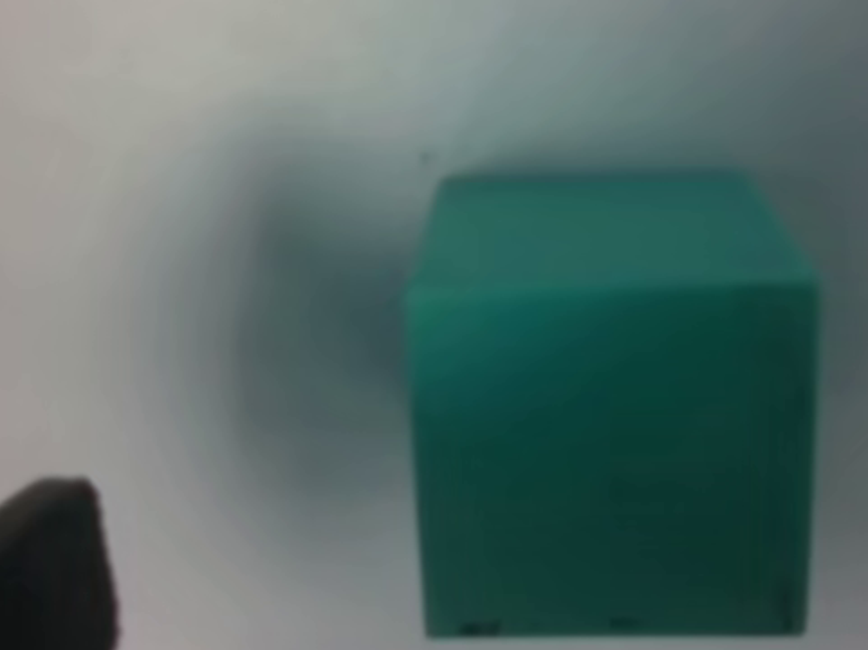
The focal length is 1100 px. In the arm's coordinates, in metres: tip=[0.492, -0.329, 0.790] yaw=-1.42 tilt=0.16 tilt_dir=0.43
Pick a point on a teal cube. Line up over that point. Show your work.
Teal cube: pixel (612, 405)
Where the gripper would land: (521, 515)
Error right in the picture ≈ 0.009 m
Error up in the picture ≈ 0.017 m
Picture right, in the arm's axes = (cos(yaw), sin(yaw)) = (cos(-1.42), sin(-1.42)) = (0.150, -0.989)
Picture up, in the arm's axes = (-sin(yaw), cos(yaw)) = (0.989, 0.150)
Move = error right × picture right + error up × picture up = 0.009 × (0.150, -0.989) + 0.017 × (0.989, 0.150) = (0.018, -0.006) m
Goal = tip + move = (0.492, -0.329) + (0.018, -0.006) = (0.510, -0.335) m
Length of the move = √(0.018² + (-0.006)²) = 0.019 m
Lined up before the move (within 0.02 m)? 0.019 < 0.02, so yes
